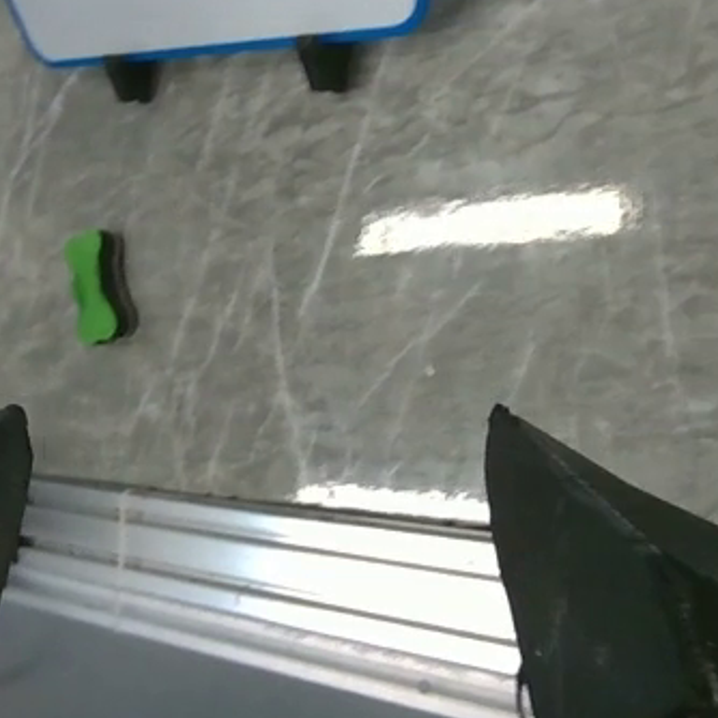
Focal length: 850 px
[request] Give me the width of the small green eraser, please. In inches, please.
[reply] 1.4 inches
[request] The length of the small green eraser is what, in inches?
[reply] 2.9 inches
